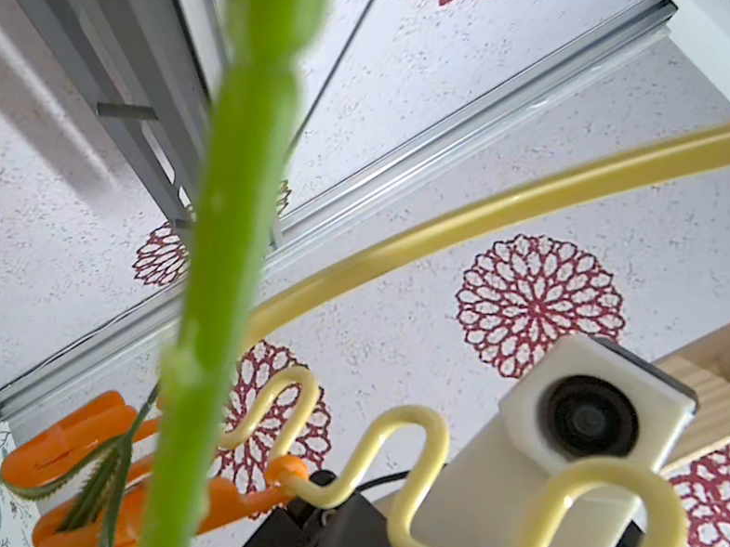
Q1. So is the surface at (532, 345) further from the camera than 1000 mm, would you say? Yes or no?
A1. No

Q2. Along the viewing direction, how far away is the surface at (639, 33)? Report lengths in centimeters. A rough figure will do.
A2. Roughly 89 cm from the viewpoint.

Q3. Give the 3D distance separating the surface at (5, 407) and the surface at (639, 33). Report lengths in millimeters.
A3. Somewhere around 897 mm.

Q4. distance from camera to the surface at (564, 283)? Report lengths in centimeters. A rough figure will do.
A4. About 83 cm from the camera.

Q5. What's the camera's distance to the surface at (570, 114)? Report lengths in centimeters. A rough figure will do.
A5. 88 cm or so.

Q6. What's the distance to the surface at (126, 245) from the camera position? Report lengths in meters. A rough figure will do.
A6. About 0.62 m from the camera.

